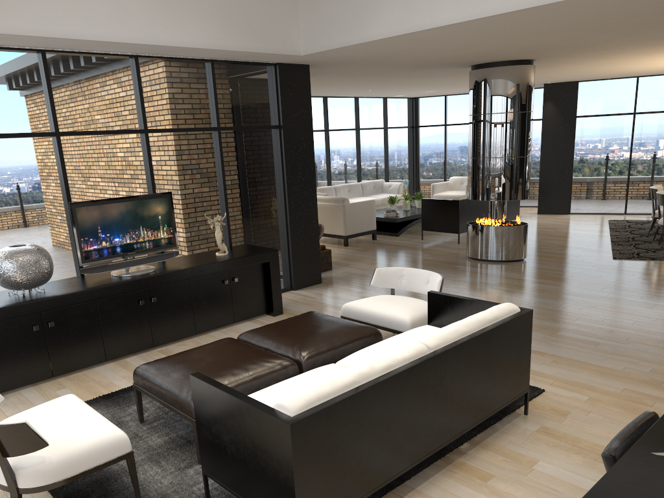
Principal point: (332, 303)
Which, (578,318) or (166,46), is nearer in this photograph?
(166,46)

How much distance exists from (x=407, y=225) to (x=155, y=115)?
6.13 metres

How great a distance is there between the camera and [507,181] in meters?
8.01

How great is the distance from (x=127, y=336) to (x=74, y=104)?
2.20 m

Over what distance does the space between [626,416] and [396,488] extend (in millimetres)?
1745

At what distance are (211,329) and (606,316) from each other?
4030 mm

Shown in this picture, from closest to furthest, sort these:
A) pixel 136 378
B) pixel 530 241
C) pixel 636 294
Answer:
pixel 136 378 < pixel 636 294 < pixel 530 241

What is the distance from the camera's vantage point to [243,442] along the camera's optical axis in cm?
268

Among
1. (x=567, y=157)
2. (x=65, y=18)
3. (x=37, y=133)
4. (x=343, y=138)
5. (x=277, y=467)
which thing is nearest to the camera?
(x=277, y=467)

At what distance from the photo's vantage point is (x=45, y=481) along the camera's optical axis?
9.26 ft

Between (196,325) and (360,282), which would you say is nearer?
(196,325)

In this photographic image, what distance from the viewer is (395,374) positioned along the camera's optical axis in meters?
2.80

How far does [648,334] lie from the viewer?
5.24 metres

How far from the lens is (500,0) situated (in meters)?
4.46

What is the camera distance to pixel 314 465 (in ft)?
8.22

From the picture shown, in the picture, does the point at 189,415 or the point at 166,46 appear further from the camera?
the point at 166,46

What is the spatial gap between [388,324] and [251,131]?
3.19 metres

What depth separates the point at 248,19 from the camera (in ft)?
18.5

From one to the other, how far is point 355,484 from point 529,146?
21.6 ft

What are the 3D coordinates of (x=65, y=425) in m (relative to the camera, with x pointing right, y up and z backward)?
(-1.44, -0.66, -3.09)

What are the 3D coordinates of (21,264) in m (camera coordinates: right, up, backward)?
(-2.49, 0.32, -4.58)

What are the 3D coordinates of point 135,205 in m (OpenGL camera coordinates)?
(-1.84, 0.91, -5.34)

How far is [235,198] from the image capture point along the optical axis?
6.65 m
